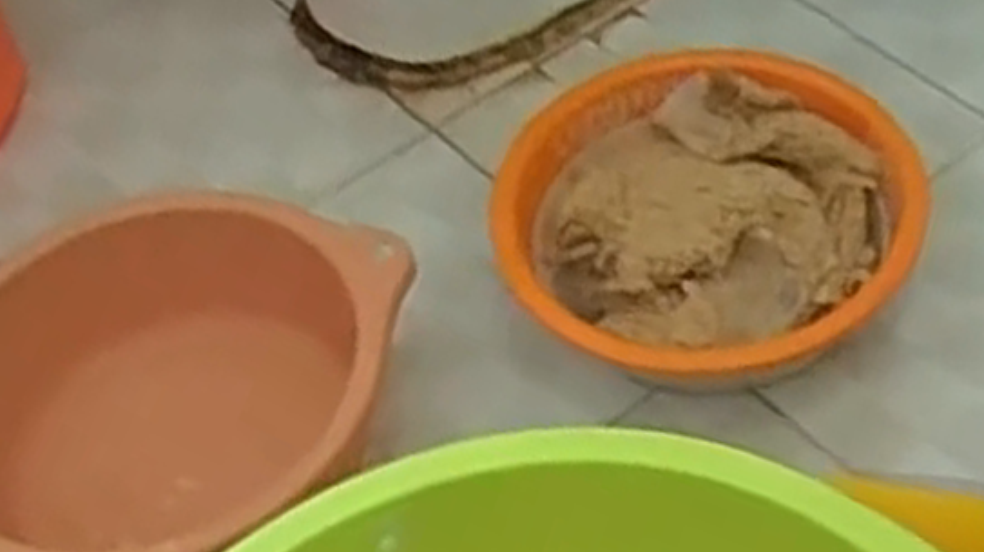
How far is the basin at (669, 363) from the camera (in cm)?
94.3
